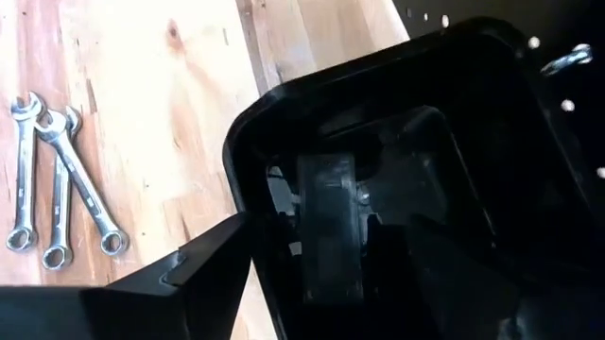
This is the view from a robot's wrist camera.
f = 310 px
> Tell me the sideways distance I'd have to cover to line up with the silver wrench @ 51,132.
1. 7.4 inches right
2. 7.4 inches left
2. 7.4 inches left
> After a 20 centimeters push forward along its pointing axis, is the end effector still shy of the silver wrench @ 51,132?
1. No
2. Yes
1. No
